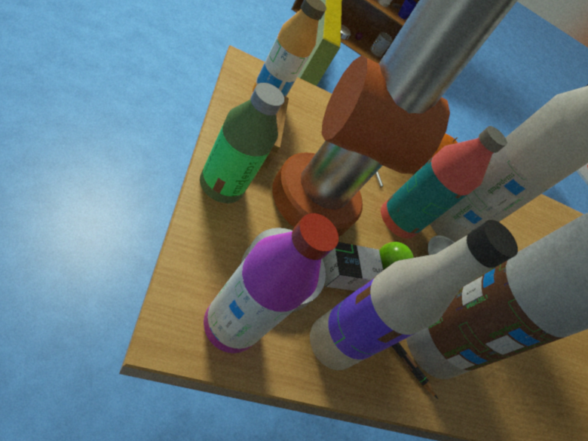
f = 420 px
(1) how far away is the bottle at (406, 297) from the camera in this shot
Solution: 33.6 centimetres
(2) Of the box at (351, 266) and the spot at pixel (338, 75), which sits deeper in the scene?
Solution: The spot at pixel (338, 75)
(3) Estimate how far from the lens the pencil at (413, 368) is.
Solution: 48.0 centimetres
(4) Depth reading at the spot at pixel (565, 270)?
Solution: 35.1 centimetres
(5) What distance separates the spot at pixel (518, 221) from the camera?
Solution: 77.4 centimetres
